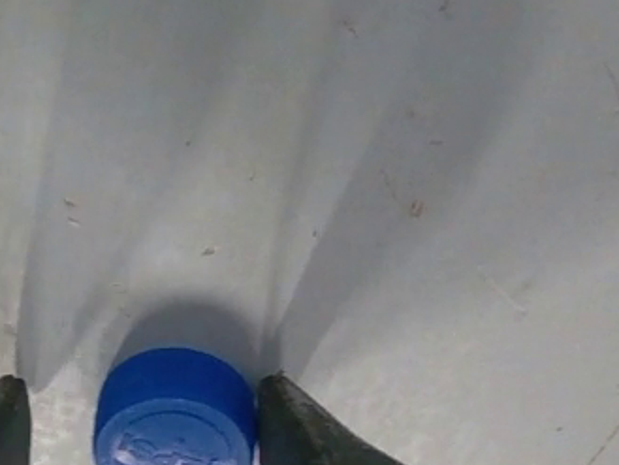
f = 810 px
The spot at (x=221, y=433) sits 13.7 cm from the camera.
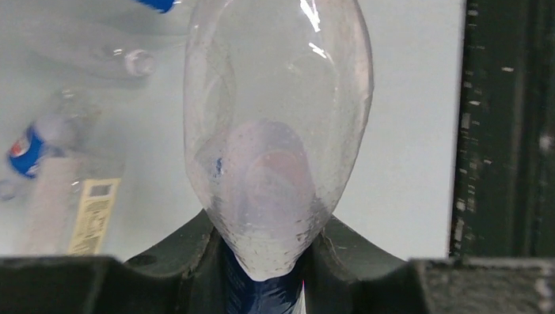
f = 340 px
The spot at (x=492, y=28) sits 30.6 cm from the camera.
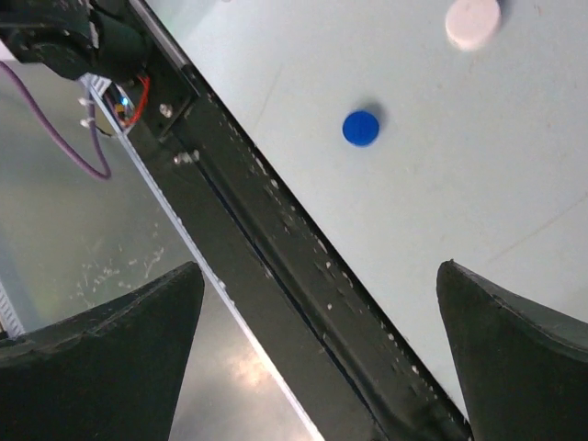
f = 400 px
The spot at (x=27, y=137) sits 58.9 cm from the camera.
